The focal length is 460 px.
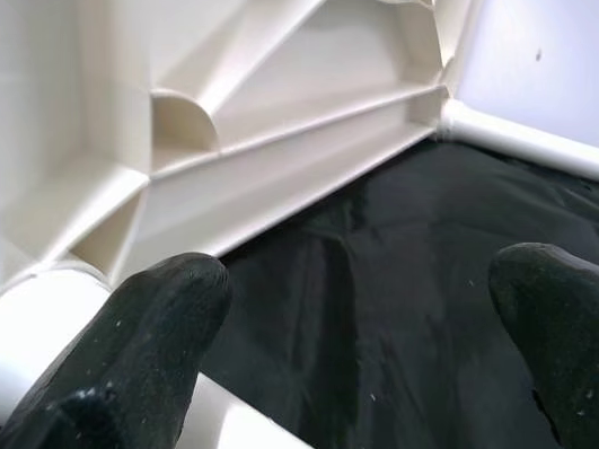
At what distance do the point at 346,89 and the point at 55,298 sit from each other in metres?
0.252

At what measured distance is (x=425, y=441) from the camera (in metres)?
0.161

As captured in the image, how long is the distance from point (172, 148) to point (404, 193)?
0.827 feet

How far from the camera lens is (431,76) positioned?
0.441 m

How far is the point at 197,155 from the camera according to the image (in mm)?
191

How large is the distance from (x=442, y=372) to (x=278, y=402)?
73 mm

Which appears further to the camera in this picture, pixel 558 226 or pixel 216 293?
pixel 558 226

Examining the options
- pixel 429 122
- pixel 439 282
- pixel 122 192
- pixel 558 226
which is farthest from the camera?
pixel 429 122

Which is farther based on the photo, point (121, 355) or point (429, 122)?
point (429, 122)

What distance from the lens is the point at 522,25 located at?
53.9cm

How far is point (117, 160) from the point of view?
16.6 centimetres

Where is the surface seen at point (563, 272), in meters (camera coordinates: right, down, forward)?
(0.044, 0.008, 0.074)

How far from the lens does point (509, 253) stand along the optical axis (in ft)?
0.298

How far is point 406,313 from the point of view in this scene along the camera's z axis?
232 millimetres

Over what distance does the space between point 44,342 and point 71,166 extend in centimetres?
6.0

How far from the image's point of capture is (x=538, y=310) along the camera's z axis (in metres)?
0.080

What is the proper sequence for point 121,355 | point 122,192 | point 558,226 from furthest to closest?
1. point 558,226
2. point 122,192
3. point 121,355

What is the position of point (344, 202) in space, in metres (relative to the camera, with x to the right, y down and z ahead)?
(0.035, -0.017, 0.355)

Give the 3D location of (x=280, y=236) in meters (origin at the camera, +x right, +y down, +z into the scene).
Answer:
(-0.012, 0.008, 0.290)

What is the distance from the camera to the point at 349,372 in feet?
0.620

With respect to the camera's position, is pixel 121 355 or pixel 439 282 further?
pixel 439 282

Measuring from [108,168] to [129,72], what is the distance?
0.035m

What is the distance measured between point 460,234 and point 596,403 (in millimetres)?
276
